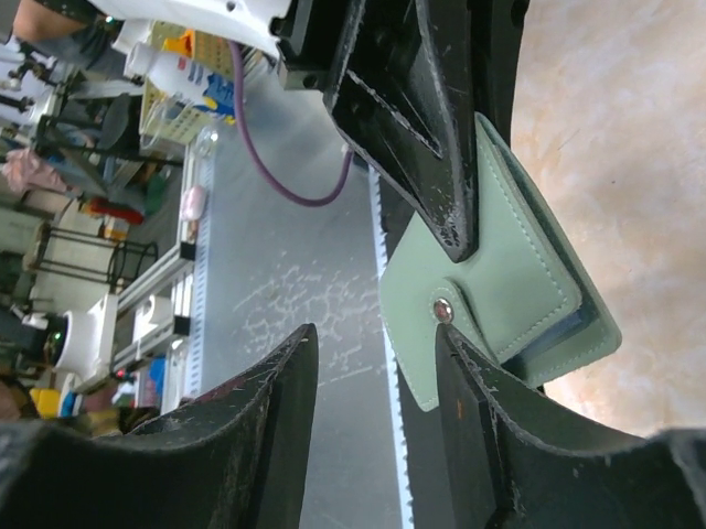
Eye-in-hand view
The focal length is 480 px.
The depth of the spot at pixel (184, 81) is 69 centimetres.
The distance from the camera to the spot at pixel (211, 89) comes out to 71 centimetres.
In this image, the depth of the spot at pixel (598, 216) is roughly 29 centimetres.
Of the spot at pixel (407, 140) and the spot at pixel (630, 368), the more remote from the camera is the spot at pixel (630, 368).
